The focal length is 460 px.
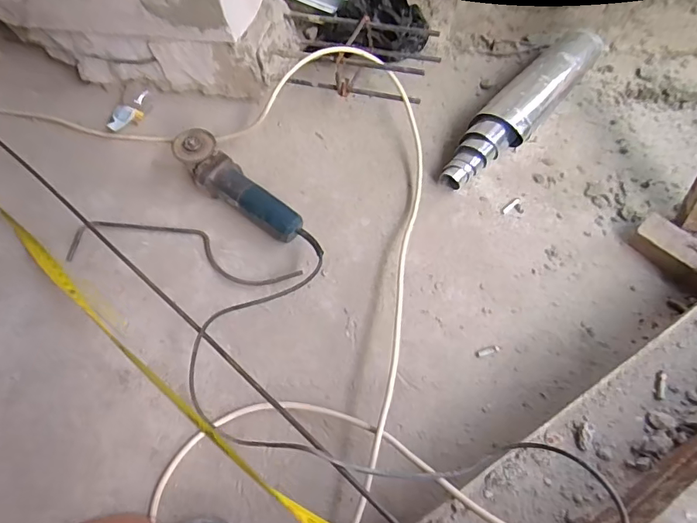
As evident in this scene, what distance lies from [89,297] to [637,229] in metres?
0.888

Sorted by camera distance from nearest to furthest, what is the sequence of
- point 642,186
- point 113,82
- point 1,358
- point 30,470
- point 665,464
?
point 665,464 < point 30,470 < point 1,358 < point 642,186 < point 113,82

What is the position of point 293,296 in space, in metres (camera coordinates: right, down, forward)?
(-0.090, 0.058, 0.746)

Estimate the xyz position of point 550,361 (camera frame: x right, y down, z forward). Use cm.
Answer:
(29.8, 14.8, 67.5)

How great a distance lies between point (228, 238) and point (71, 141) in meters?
0.392

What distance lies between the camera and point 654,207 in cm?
78.5

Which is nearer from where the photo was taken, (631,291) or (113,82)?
(631,291)

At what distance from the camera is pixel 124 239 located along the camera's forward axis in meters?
0.790

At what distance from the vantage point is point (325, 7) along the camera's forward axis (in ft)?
3.255

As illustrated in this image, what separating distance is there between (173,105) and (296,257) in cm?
43.9

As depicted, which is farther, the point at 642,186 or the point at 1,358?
the point at 642,186

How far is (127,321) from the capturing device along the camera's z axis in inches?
28.44

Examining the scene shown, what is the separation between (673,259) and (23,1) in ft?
3.866

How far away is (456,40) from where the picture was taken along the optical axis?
3.290ft

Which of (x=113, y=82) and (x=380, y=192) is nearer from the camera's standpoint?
(x=380, y=192)

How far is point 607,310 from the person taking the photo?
27.45 inches

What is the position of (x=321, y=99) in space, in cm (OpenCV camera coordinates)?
(-5.6, -33.4, 94.1)

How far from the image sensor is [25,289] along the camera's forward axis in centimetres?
75.2

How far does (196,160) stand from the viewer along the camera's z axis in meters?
0.780

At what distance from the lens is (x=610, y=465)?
1.839 feet

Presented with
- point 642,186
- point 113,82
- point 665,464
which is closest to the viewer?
point 665,464

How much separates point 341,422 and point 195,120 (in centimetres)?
65.6

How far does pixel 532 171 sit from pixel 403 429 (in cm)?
51.5
